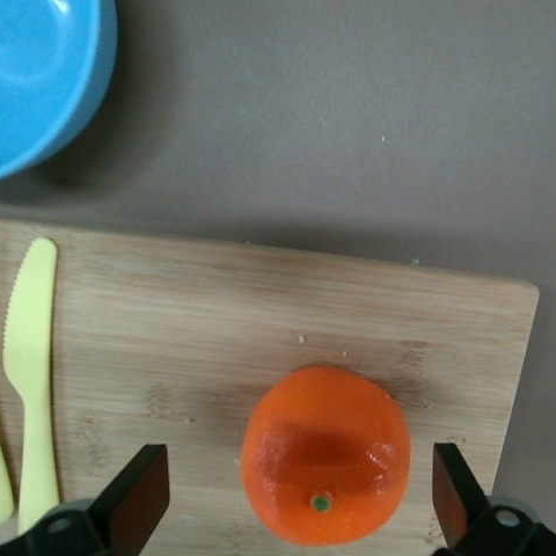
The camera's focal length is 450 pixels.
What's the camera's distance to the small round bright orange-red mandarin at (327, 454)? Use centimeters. 17.3 cm
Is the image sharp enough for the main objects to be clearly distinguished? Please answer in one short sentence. Yes, the main objects are clearly distinguishable.
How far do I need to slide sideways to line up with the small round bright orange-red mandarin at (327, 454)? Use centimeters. right: 0.9 cm
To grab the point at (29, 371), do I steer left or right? left
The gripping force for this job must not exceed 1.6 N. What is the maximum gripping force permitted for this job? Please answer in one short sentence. The maximum permitted gripping force is 1.6 N.
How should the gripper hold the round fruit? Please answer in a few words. Gently, around its sides.
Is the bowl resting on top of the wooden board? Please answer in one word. No
